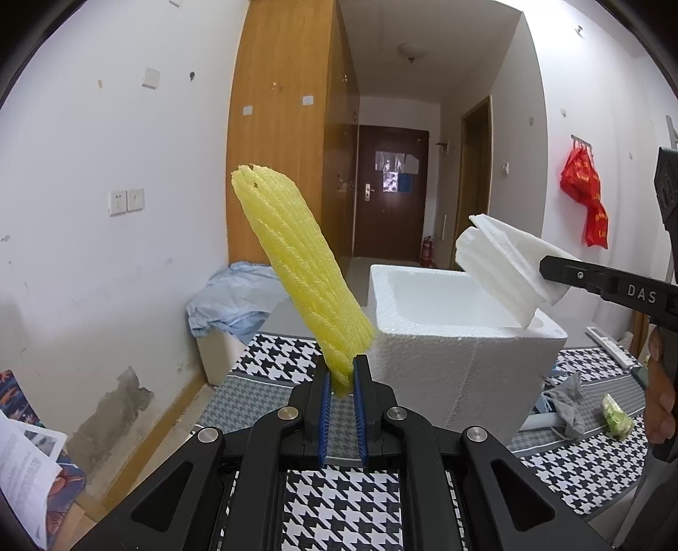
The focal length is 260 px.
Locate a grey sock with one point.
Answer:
(568,403)

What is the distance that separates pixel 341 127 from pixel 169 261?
1588 millimetres

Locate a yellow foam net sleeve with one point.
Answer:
(303,259)

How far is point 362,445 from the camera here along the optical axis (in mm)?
72

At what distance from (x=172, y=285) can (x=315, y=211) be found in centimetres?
82.9

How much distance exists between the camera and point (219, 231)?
1364mm

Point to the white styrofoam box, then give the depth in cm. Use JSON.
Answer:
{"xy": [458, 352], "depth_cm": 16.9}

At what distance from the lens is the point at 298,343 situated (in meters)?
0.444

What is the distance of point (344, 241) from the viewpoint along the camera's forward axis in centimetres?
276.2

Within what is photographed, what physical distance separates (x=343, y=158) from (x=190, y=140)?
4.628 ft

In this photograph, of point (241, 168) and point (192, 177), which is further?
point (192, 177)

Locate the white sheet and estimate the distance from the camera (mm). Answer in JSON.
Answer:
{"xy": [504, 263], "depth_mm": 185}

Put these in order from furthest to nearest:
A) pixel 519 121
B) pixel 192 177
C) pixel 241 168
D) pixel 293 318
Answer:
pixel 519 121 → pixel 192 177 → pixel 293 318 → pixel 241 168

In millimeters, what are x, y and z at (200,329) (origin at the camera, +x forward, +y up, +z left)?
(1076, -160, 648)

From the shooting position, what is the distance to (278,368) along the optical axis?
1.234 feet

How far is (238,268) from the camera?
1453 mm

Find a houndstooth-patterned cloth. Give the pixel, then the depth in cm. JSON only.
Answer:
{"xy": [343, 509], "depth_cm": 17.9}

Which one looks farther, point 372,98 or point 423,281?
point 372,98

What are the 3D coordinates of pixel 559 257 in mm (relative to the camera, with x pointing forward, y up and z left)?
(145, 29, -167)

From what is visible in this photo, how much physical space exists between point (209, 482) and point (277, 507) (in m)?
0.019

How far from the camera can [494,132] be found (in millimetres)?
1539

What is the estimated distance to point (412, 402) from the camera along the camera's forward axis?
18.9cm
